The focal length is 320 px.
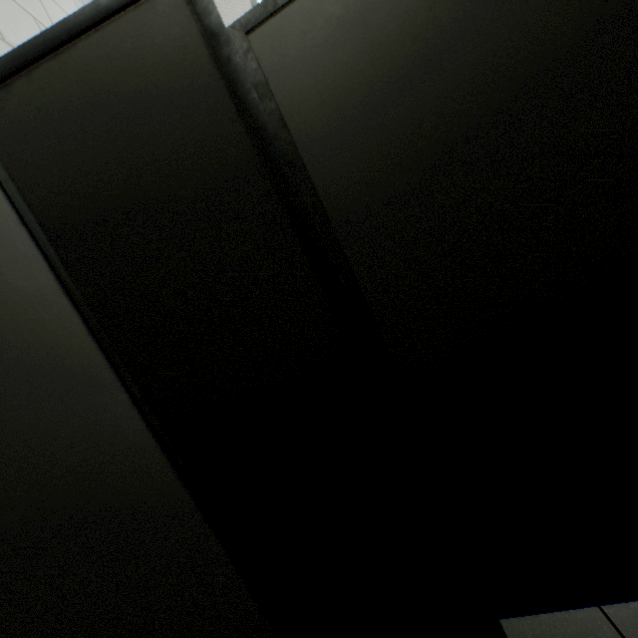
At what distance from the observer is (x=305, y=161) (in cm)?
75

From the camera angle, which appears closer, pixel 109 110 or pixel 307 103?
pixel 109 110

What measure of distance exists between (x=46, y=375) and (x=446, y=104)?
0.91 m

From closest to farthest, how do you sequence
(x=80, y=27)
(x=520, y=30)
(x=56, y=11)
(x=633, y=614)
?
1. (x=80, y=27)
2. (x=520, y=30)
3. (x=633, y=614)
4. (x=56, y=11)

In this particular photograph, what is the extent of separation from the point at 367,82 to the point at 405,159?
18cm

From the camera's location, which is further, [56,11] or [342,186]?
[56,11]

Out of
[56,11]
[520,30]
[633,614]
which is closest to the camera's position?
[520,30]

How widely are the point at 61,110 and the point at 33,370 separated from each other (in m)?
0.48

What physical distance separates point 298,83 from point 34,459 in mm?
846

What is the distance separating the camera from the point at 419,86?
674mm

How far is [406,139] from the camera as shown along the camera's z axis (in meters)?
0.70

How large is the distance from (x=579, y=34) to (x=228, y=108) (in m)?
0.68

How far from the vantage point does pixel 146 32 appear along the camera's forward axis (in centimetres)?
57

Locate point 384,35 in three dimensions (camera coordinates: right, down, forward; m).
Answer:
(0.14, -0.59, 0.66)

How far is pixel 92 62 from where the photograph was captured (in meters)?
0.58

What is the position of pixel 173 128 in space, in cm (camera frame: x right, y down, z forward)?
(-27, -36, 60)

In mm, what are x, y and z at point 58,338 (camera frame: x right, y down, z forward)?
(-463, 35, 566)

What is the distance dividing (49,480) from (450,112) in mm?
966

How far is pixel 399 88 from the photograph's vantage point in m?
0.68

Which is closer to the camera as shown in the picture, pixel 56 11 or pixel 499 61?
pixel 499 61

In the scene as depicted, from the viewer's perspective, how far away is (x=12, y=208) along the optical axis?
0.60 meters

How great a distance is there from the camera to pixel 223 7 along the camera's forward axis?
227 cm

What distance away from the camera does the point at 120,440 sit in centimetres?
59
